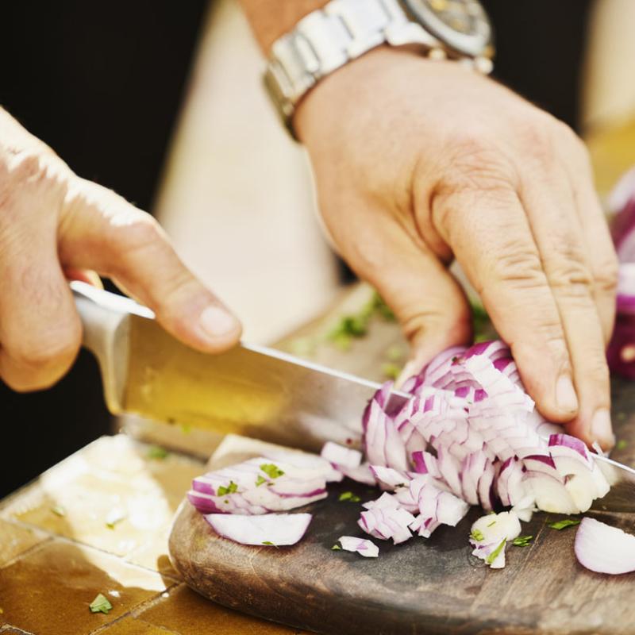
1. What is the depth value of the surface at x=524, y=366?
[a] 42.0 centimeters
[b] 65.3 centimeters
a
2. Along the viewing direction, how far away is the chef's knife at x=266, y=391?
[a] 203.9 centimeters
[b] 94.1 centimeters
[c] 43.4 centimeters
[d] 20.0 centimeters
c
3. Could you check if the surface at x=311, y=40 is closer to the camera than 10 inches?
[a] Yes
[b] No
b
